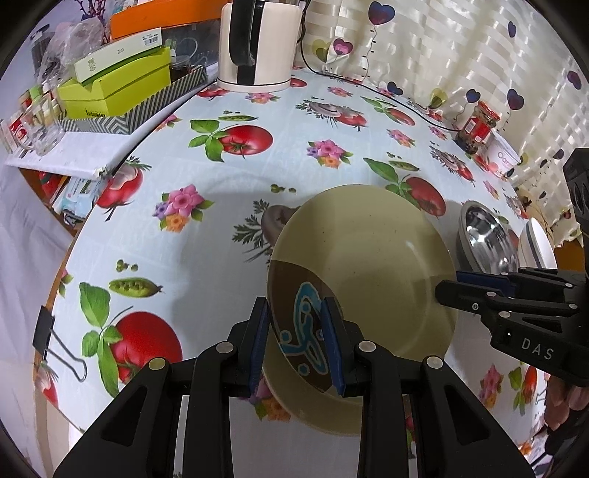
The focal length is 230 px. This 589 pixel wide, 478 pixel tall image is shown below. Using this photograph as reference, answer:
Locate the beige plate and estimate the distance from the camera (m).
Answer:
(368, 257), 0.159 m

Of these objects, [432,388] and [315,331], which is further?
[315,331]

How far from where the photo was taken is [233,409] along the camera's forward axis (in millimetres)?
125

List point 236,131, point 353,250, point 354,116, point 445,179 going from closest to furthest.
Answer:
point 353,250 → point 236,131 → point 445,179 → point 354,116

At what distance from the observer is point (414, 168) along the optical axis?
0.285 meters

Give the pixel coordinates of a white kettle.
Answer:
(258, 40)

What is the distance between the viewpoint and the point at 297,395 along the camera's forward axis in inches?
4.47

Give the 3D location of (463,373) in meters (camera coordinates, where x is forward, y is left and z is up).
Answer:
(0.152, -0.172, -0.127)

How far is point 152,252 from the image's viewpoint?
16.9cm

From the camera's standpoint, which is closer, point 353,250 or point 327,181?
point 353,250

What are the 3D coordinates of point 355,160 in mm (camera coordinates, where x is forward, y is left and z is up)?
(264, -79, 109)

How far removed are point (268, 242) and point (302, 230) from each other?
0.056 m

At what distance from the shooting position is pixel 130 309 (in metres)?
0.144

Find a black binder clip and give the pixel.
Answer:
(48, 335)

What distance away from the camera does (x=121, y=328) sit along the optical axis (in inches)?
5.30

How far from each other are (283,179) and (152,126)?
24.7 cm

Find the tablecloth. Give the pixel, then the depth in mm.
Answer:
(221, 228), 191 mm

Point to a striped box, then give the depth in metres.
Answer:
(140,107), 0.232 metres

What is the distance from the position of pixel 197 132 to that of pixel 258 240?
182 millimetres

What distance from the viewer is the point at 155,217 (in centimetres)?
18.5

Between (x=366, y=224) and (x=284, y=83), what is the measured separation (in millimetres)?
341

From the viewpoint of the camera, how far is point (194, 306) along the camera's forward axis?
0.156m
